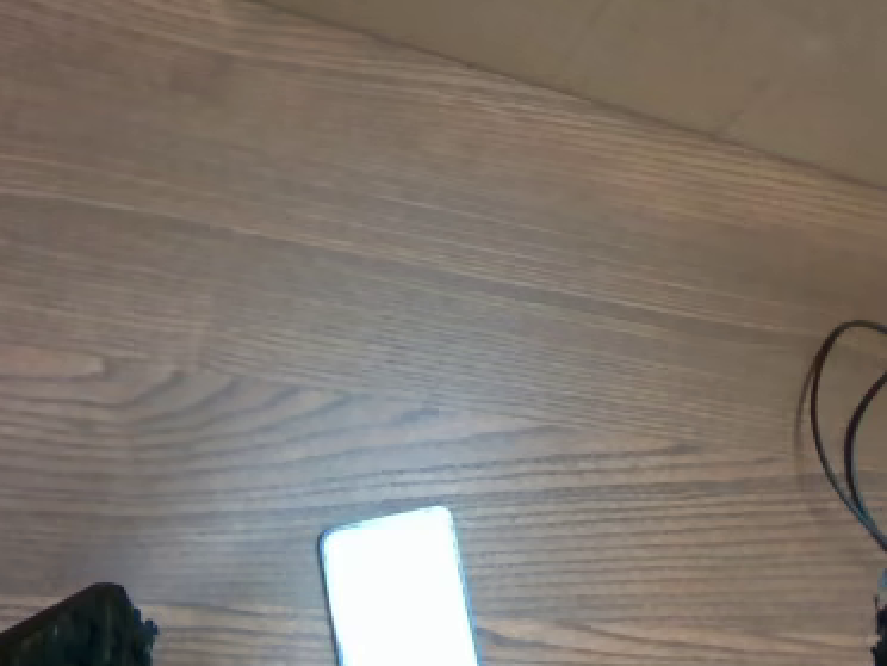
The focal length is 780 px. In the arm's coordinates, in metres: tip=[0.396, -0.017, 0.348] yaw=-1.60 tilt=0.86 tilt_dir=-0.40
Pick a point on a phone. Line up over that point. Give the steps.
Phone: pixel (397, 586)
Going straight down, the gripper lands at: (252, 610)
Offset right in the picture ≈ 0.074 m
Offset up in the picture ≈ 0.013 m
Picture right, in the arm's axes = (cos(yaw), sin(yaw)) = (cos(-1.60), sin(-1.60)) = (-0.029, -1.000)
Picture up, in the arm's axes = (-sin(yaw), cos(yaw)) = (1.000, -0.029)
Move = offset right × picture right + offset up × picture up = 0.074 × (-0.029, -1.000) + 0.013 × (1.000, -0.029) = (0.011, -0.074) m
New position = tip + move = (0.396, -0.017) + (0.011, -0.074) = (0.407, -0.091) m
Distance to move = √(0.011² + (-0.074)²) = 0.075 m
Lined up to begin with (within 0.02 m)? 0.075 ≥ 0.02, so no
